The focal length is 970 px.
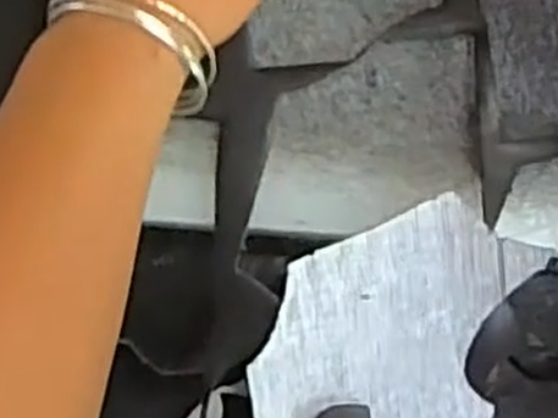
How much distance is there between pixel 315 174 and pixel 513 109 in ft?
0.295

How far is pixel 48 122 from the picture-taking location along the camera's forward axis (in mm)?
332

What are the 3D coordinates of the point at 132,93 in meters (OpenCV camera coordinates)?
(-0.051, -0.041, 0.341)

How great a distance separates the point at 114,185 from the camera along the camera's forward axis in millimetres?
339

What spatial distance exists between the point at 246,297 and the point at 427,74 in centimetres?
12.3

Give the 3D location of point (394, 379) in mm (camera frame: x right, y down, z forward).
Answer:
(49, 72, 406)

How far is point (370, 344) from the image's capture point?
406mm

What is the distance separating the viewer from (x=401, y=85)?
411mm

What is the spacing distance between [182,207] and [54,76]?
87 millimetres

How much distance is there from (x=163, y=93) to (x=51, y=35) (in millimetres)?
45

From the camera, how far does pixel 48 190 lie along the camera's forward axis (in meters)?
0.324

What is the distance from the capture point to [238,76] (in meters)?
0.410

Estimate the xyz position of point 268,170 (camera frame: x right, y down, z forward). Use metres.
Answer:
(-0.004, -0.017, 0.404)

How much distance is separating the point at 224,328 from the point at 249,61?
0.113 meters

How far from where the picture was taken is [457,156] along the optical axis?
40.8cm

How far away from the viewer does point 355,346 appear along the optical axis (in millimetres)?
406

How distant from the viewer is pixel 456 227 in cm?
39.9

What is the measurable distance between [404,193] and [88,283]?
14.3cm
